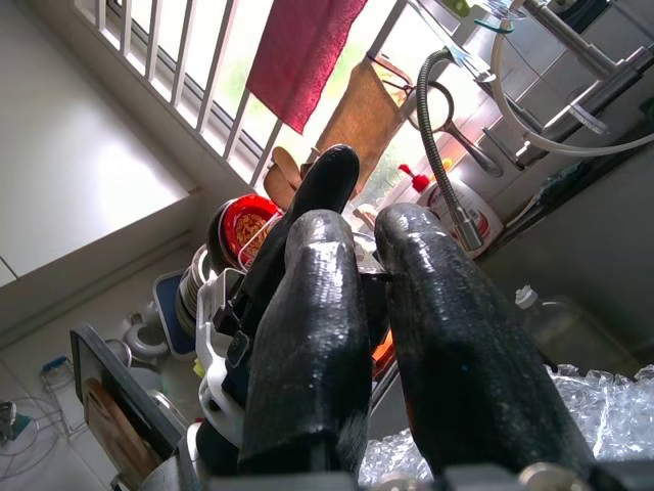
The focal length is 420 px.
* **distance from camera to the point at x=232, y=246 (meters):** 0.82
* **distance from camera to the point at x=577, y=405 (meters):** 0.14
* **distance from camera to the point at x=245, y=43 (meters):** 0.85
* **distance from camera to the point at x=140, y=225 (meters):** 0.99
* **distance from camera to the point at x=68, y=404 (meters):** 0.99
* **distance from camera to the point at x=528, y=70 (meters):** 0.53
